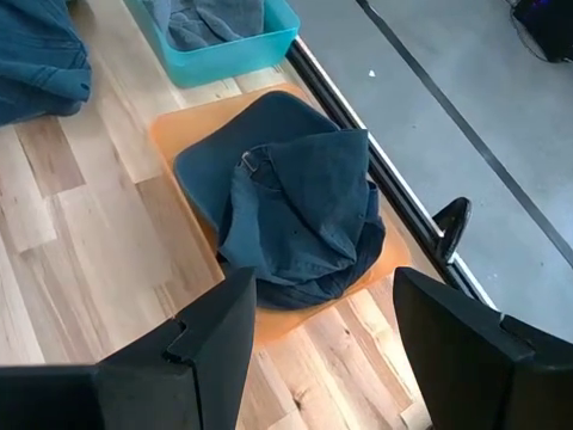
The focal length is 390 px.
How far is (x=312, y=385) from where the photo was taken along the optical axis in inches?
15.01

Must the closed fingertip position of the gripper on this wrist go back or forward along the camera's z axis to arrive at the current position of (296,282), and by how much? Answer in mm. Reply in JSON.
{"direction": "forward", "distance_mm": 285}

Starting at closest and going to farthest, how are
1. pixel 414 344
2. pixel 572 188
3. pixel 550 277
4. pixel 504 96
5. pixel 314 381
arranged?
1. pixel 414 344
2. pixel 314 381
3. pixel 550 277
4. pixel 572 188
5. pixel 504 96

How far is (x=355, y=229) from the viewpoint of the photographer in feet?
1.316

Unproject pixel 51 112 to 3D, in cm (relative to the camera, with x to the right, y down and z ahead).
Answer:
(-26.7, -11.6, 44.4)

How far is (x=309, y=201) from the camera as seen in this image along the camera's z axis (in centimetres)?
38.5

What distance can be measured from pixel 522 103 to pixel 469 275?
206.7 centimetres

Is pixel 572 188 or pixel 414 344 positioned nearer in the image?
pixel 414 344

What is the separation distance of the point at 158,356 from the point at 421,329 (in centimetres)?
5.7

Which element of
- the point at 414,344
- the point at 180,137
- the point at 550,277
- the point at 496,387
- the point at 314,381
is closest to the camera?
the point at 496,387

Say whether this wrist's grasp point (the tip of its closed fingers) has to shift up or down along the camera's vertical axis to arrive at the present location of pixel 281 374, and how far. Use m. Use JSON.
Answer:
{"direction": "down", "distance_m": 0.138}

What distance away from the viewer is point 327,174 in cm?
37.2

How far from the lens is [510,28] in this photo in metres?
2.419

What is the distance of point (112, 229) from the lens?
1.338ft

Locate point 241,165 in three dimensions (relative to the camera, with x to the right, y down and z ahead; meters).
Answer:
(-0.046, -0.052, 0.405)

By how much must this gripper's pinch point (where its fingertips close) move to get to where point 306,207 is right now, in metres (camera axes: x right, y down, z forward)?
(0.007, -0.026, 0.281)

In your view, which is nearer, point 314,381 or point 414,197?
point 314,381

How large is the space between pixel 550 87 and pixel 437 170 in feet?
3.750

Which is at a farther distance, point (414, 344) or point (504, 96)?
point (504, 96)

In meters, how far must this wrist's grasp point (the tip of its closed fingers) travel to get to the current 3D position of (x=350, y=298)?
0.337

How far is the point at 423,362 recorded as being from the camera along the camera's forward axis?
0.087 m

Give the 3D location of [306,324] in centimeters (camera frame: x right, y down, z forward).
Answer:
(2.1, 11.5, 40.8)

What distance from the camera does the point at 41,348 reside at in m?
0.346

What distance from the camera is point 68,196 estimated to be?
0.413 metres

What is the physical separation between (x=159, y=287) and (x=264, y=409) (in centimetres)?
15.6

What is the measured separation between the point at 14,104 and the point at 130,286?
238 mm

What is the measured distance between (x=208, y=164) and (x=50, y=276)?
0.608ft
